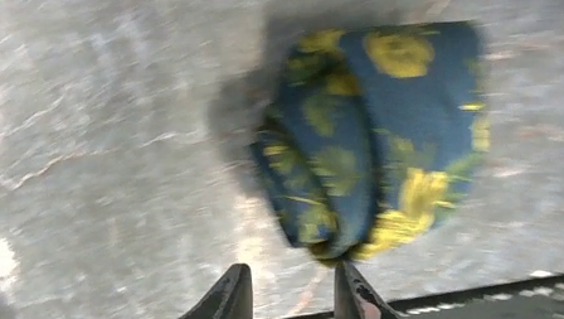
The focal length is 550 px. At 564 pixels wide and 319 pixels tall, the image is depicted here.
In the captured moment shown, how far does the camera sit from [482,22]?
0.266 meters

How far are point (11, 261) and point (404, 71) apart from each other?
171mm

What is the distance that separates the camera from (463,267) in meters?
0.304

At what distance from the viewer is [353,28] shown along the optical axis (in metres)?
0.244

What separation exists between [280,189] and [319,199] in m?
0.016

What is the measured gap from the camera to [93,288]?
0.770 ft

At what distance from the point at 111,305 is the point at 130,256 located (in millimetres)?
25

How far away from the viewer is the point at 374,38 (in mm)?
198

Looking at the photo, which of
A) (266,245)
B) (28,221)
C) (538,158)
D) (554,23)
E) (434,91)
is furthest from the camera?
(538,158)

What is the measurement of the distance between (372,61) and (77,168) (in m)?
0.122

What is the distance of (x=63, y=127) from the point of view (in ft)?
0.704

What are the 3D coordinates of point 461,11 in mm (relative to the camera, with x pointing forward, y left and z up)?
(261, -85, 69)

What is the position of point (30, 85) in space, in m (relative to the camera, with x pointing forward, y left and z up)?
(0.207, 0.093, 0.027)

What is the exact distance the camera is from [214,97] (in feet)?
0.760

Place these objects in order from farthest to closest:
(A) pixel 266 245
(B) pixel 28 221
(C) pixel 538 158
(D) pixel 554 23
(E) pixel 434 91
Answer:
(C) pixel 538 158 > (D) pixel 554 23 > (A) pixel 266 245 > (B) pixel 28 221 > (E) pixel 434 91

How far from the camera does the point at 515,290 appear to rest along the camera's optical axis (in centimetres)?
32.5

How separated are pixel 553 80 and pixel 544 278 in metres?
0.124

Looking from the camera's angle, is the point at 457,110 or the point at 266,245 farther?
the point at 266,245

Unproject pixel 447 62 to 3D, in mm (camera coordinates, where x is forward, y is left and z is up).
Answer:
(202, -61, 35)

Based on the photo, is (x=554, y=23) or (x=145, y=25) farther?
(x=554, y=23)

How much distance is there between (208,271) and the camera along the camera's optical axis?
0.251m

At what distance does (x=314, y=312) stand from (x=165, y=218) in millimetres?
95

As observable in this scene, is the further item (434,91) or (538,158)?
(538,158)
